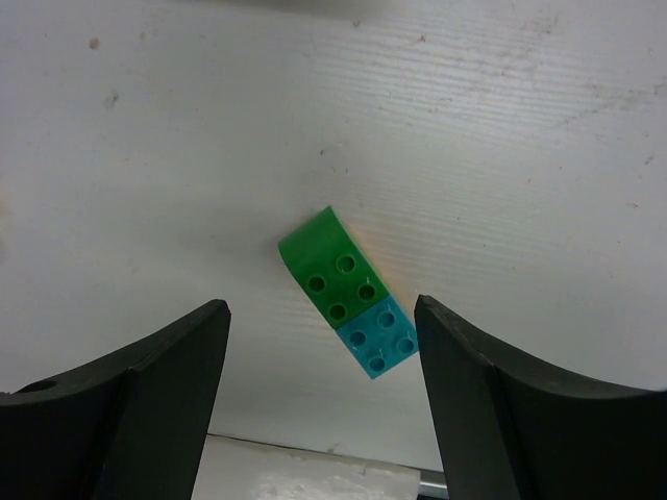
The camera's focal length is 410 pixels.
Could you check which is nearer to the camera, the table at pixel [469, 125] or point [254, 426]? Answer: table at pixel [469, 125]
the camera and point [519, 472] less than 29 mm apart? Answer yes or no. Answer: no
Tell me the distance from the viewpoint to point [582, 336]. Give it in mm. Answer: 239
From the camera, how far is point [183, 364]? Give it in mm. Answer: 107
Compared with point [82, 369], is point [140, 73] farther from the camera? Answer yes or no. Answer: yes
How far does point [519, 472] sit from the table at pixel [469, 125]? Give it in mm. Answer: 182
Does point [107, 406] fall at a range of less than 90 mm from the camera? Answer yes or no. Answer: yes
